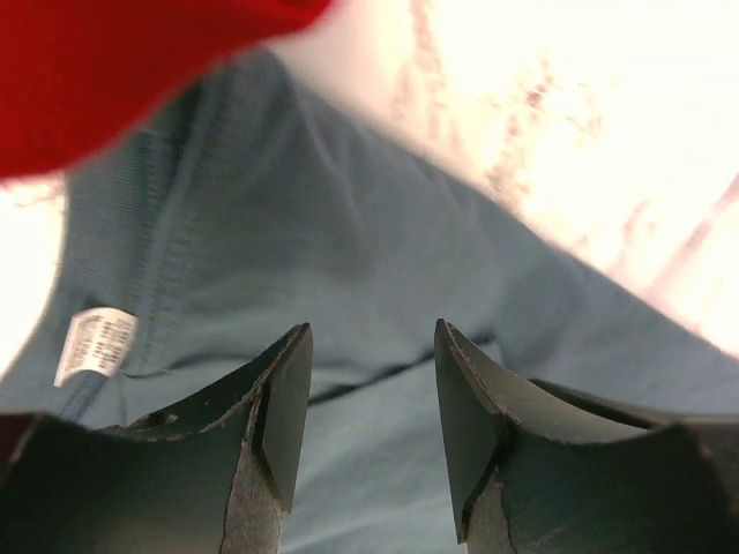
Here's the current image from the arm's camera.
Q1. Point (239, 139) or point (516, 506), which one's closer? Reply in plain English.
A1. Between point (516, 506) and point (239, 139), the one that comes first in depth is point (516, 506).

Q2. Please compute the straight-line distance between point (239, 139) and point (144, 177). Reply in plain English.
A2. The segment joining point (239, 139) and point (144, 177) has a length of 31mm.

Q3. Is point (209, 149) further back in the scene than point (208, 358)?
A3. no

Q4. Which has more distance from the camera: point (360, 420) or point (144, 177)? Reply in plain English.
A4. Of point (144, 177) and point (360, 420), the one farther from the camera is point (360, 420).

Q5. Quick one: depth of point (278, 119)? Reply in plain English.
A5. Along the camera's viewing axis, point (278, 119) is 137mm out.

